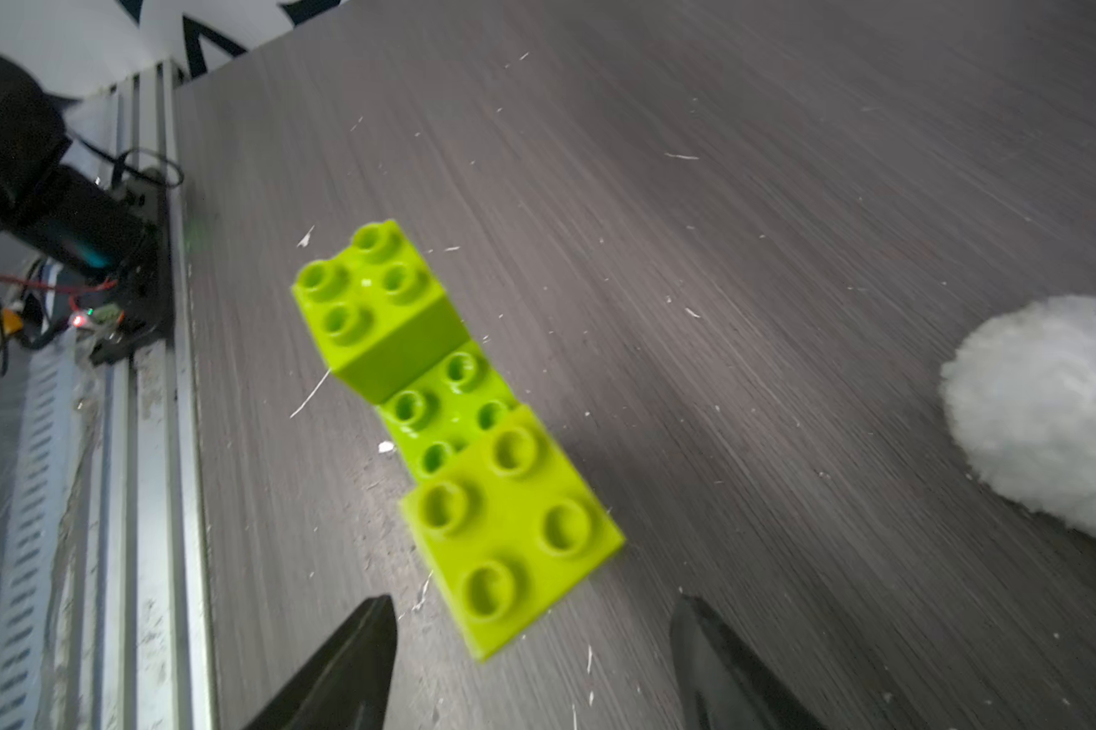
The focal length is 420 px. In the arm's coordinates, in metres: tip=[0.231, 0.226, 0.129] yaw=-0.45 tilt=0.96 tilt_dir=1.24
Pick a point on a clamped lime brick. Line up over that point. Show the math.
Clamped lime brick: pixel (510, 526)
Spot straight below the gripper: (543, 617)
Offset right in the picture ≈ -0.003 m
Offset up in the picture ≈ 0.014 m
Picture right, in the arm's axes = (cos(yaw), sin(yaw)) = (cos(-0.45), sin(-0.45)) = (0.900, -0.435)
Picture up, in the arm's axes = (-sin(yaw), cos(yaw)) = (0.435, 0.900)
Move = offset right × picture right + offset up × picture up = -0.003 × (0.900, -0.435) + 0.014 × (0.435, 0.900) = (0.003, 0.014) m
Target = tip + move = (0.231, 0.226) + (0.003, 0.014) = (0.234, 0.240) m
Length of the move = √(0.003² + 0.014²) = 0.014 m
Lined up to begin with (within 0.02 m)? 0.014 < 0.02, so yes
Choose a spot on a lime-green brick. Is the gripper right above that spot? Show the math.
Lime-green brick: pixel (457, 401)
Spot straight below the gripper: (543, 617)
Offset right in the picture ≈ -0.021 m
Offset up in the picture ≈ 0.045 m
Picture right, in the arm's axes = (cos(yaw), sin(yaw)) = (cos(-0.45), sin(-0.45)) = (0.900, -0.435)
Picture up, in the arm's axes = (-sin(yaw), cos(yaw)) = (0.435, 0.900)
Move = offset right × picture right + offset up × picture up = -0.021 × (0.900, -0.435) + 0.045 × (0.435, 0.900) = (0.001, 0.050) m
Target = tip + move = (0.231, 0.226) + (0.001, 0.050) = (0.232, 0.276) m
Length of the move = √(0.001² + 0.050²) = 0.050 m
Lined up (within 0.02 m)? 0.050 ≥ 0.02, so no
